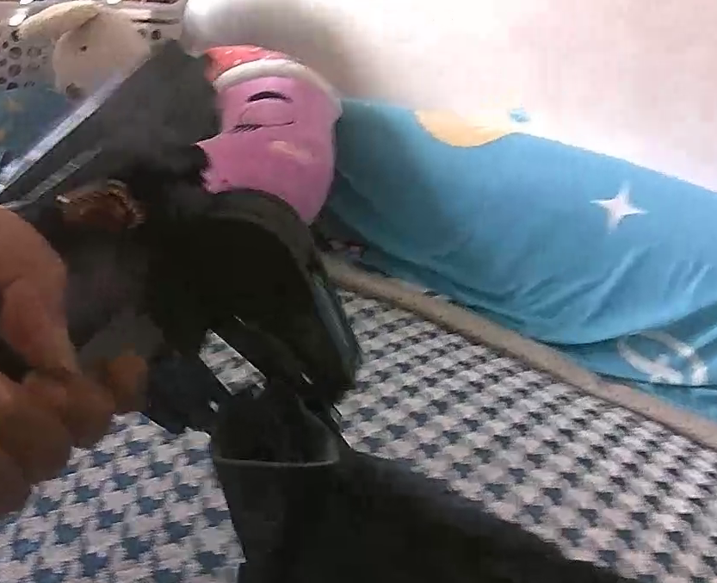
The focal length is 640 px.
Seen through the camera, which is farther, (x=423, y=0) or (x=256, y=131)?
(x=423, y=0)

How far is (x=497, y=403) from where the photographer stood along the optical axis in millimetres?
423

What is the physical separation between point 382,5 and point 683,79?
0.361 m

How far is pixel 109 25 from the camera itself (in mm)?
572

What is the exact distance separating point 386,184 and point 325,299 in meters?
0.442

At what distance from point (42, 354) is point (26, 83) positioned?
64.5 cm

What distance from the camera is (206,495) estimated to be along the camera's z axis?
0.966 ft

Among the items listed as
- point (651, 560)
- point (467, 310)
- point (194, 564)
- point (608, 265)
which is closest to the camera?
point (194, 564)

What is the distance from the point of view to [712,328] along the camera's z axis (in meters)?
0.449

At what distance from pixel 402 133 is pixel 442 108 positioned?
92 mm

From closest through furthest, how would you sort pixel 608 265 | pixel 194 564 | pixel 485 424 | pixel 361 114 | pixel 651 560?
pixel 194 564, pixel 651 560, pixel 485 424, pixel 608 265, pixel 361 114

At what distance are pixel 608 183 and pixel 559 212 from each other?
0.051 m

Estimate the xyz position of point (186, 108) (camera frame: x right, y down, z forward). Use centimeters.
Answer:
(-5.3, -6.0, 19.8)

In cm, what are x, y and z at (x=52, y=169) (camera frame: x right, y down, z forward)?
(-8.6, -3.9, 17.2)

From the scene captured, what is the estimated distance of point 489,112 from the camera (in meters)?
0.671

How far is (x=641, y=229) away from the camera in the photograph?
1.623ft

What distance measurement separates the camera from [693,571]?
0.925 feet

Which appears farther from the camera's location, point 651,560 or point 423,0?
point 423,0

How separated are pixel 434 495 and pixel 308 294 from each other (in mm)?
138

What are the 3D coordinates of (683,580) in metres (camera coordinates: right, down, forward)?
(0.172, 0.134, 0.276)

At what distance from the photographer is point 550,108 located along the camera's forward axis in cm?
62.8

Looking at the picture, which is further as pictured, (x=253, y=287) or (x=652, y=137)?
(x=652, y=137)

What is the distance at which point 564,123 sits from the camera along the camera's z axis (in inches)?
24.40
